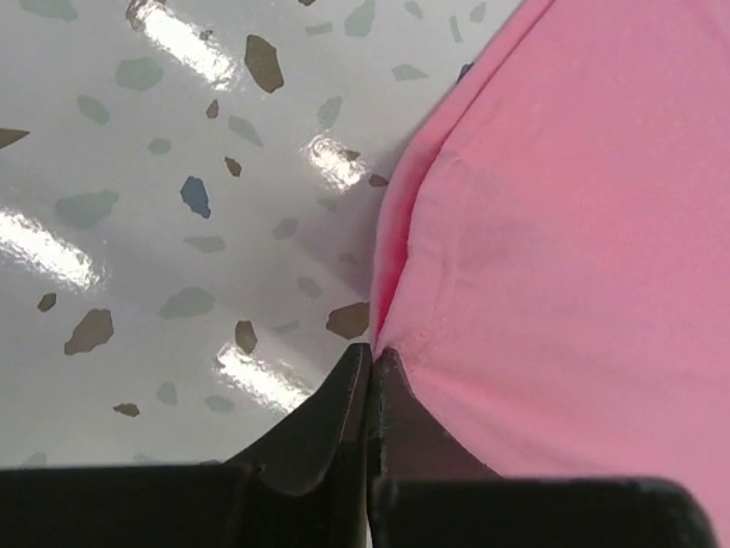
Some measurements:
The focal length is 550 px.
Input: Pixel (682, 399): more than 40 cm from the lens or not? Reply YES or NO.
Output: NO
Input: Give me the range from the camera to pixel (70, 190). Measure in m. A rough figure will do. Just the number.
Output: 0.20
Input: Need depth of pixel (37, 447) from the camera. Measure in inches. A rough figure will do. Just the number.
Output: 8
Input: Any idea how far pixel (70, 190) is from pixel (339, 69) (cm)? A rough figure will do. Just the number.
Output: 11
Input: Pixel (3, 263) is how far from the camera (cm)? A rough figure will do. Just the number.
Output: 20
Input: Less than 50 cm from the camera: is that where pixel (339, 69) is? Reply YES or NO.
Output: YES
